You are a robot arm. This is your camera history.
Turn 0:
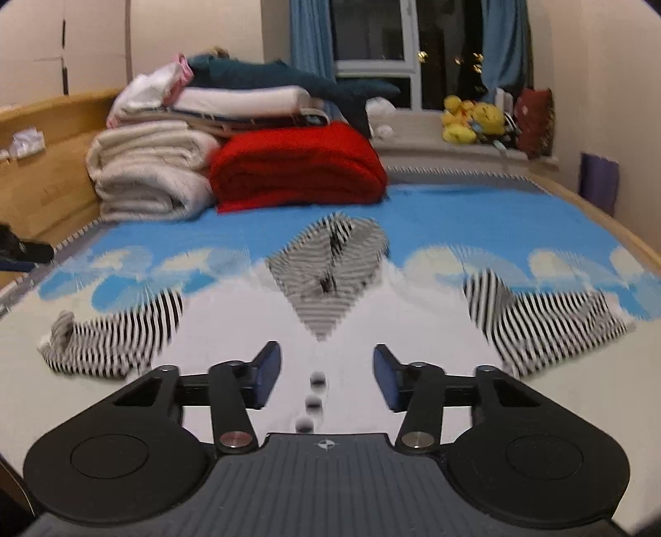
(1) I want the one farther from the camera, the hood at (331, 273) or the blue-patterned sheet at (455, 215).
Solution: blue-patterned sheet
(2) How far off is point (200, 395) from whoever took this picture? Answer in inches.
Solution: 3
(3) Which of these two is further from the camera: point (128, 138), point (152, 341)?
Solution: point (128, 138)
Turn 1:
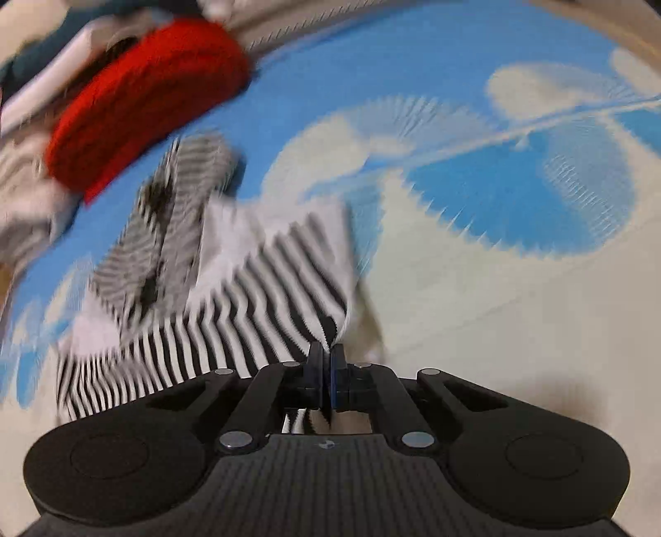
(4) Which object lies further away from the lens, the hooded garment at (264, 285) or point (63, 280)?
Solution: point (63, 280)
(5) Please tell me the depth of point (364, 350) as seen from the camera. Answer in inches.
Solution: 8
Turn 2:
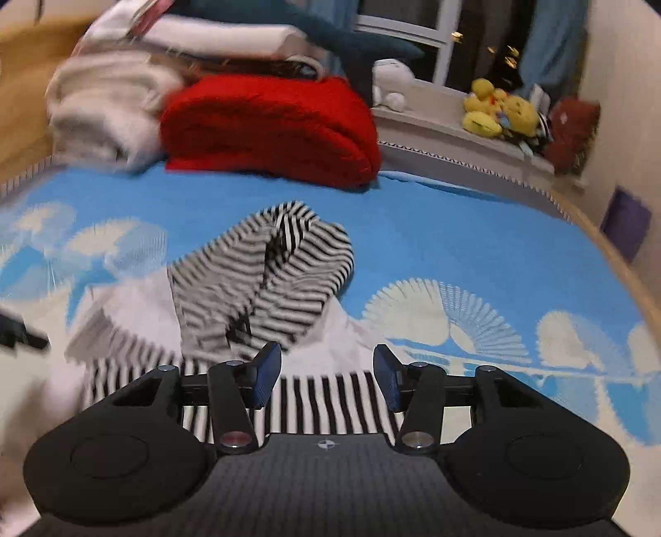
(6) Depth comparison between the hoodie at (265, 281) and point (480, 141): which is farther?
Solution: point (480, 141)
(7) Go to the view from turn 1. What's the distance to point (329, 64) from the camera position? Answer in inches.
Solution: 20
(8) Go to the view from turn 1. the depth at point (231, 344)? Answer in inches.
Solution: 10
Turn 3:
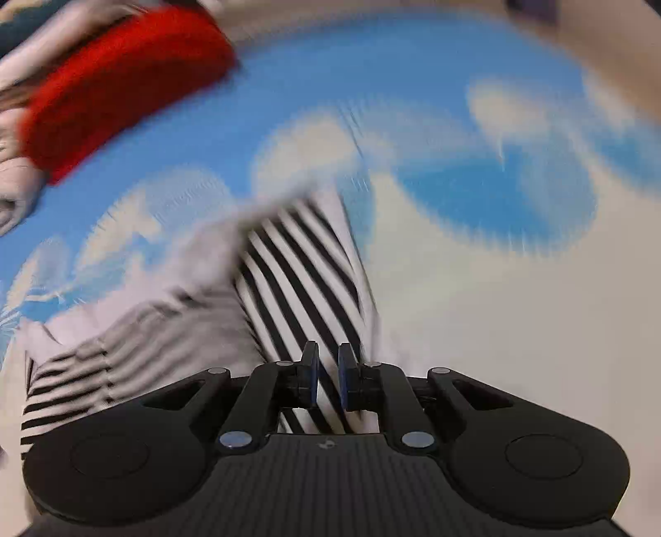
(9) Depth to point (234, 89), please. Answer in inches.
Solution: 21
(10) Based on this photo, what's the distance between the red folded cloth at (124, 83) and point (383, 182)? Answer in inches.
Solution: 23
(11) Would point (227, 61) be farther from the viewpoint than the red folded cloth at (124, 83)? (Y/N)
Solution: Y
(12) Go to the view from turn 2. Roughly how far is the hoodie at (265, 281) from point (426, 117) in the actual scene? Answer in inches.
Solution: 40
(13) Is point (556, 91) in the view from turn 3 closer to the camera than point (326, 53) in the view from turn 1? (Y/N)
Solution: Y
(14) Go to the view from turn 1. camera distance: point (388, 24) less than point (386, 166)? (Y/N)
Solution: N
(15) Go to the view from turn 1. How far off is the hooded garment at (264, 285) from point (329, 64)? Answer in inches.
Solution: 20
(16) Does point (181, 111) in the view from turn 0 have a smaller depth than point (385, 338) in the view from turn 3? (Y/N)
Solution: N
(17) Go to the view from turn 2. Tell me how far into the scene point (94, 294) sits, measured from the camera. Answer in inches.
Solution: 13
